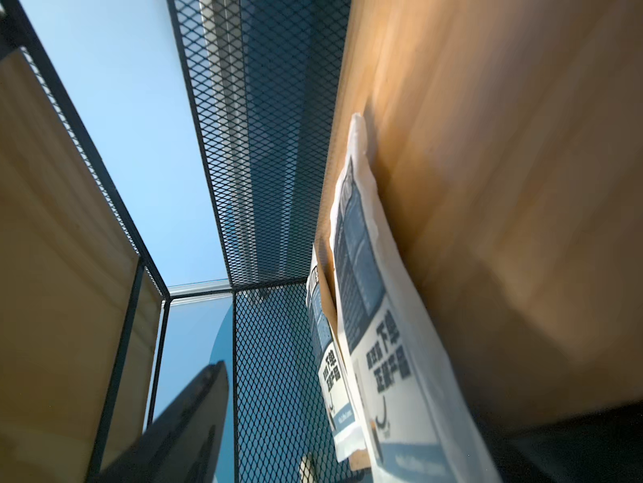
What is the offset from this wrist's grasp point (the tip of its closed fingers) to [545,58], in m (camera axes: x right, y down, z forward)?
(0.042, -0.080, -0.044)

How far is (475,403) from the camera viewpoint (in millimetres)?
85

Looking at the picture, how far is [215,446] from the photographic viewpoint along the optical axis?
0.308ft

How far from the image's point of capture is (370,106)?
0.119 m

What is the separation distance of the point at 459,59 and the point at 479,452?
0.090 m

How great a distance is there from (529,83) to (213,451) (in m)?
0.128

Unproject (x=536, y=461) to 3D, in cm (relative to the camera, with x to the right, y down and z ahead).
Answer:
(5.3, 5.1, 7.1)

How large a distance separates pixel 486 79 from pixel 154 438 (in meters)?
0.112

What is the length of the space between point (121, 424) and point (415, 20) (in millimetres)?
255

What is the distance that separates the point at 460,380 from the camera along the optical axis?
0.088m

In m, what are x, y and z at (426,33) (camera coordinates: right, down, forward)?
(0.031, -0.057, 0.079)

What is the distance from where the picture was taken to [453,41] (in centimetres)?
7.0

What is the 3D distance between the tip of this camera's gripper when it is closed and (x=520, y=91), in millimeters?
95

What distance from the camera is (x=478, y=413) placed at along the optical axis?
0.084 metres

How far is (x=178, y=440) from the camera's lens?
0.070 meters

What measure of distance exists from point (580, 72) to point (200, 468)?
128 mm

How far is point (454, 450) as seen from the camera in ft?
0.225

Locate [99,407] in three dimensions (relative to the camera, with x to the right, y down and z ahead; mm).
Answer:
(-133, 92, 161)

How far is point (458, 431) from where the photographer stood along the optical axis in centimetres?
7.1
